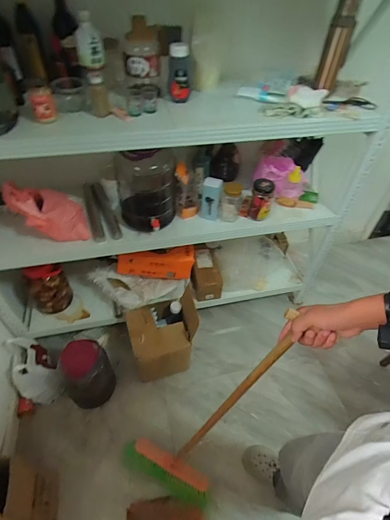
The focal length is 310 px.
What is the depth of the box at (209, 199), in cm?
119.7
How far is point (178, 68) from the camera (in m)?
0.881
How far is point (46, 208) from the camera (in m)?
0.994
